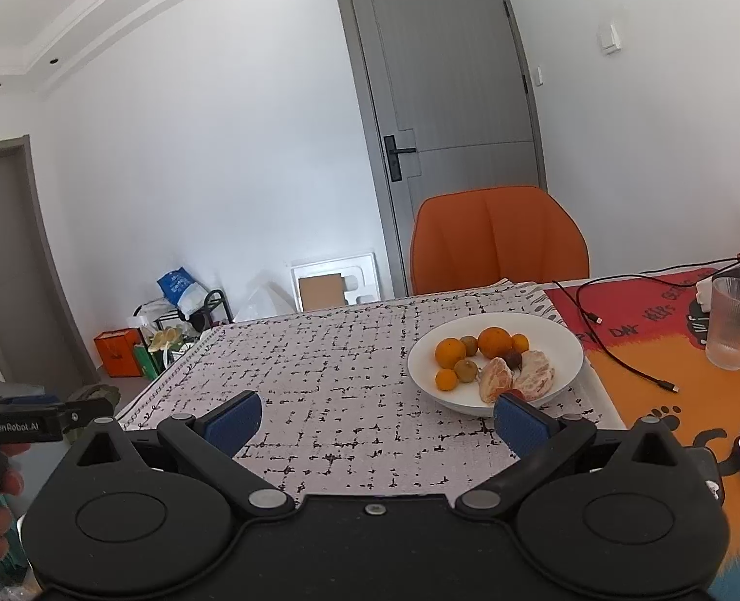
farther from lens, the spot at (190, 27) or the spot at (123, 320): spot at (123, 320)
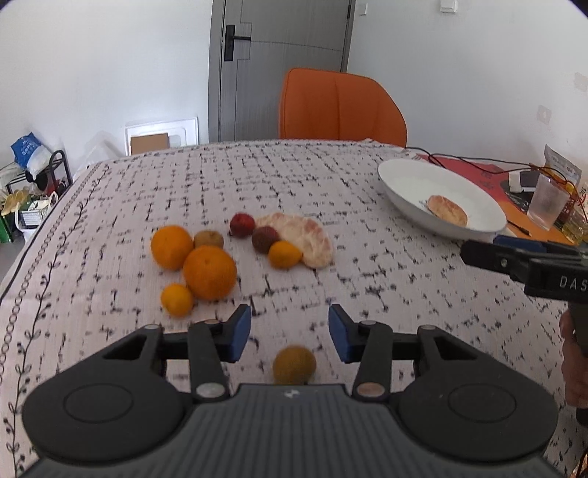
farther from lens, the spot at (393, 327) or the spot at (153, 153): spot at (153, 153)
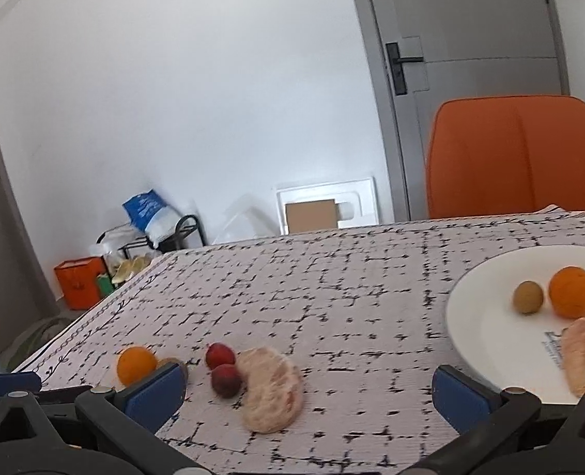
farther from lens, the spot at (455, 204) or the spot at (108, 146): spot at (108, 146)
